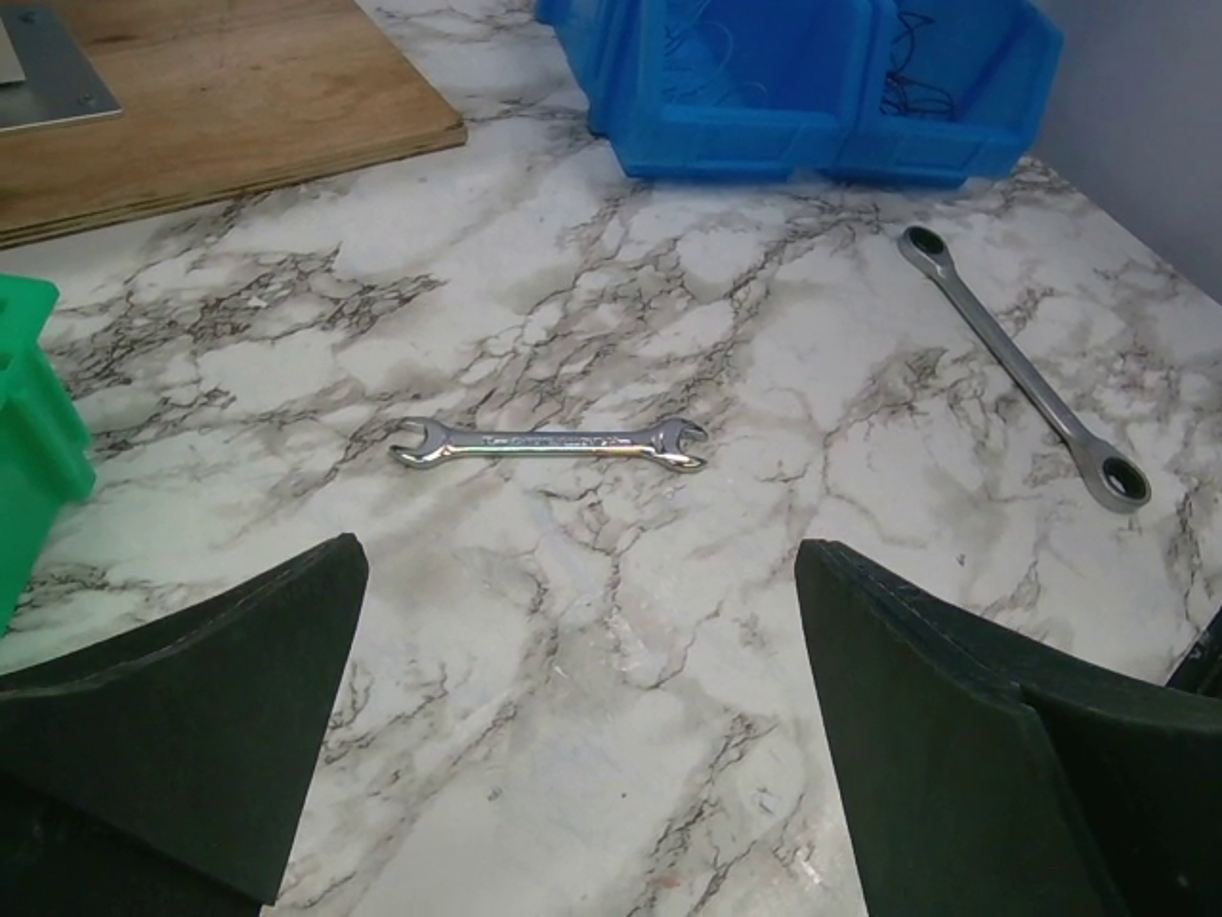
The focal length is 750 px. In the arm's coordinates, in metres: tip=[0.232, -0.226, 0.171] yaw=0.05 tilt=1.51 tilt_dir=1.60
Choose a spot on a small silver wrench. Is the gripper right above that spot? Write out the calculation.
Small silver wrench: pixel (1114, 478)
Spot straight below the gripper: (491, 763)
Gap right in the image ~ 0.351 m
Gap up in the image ~ 0.180 m
Image right, in the arm's axes = (cos(yaw), sin(yaw)) = (cos(0.05), sin(0.05)) = (0.999, 0.050)
Image up, in the arm's axes = (-sin(yaw), cos(yaw)) = (-0.050, 0.999)
Move = gap right * image right + gap up * image up = 0.351 * (0.999, 0.050) + 0.180 * (-0.050, 0.999) = (0.342, 0.197) m
Goal = tip + move = (0.232, -0.226) + (0.342, 0.197) = (0.574, -0.029) m
Distance to move = sqrt(0.342**2 + 0.197**2) = 0.395 m
Lined up (within 0.02 m)? 0.395 >= 0.02, so no
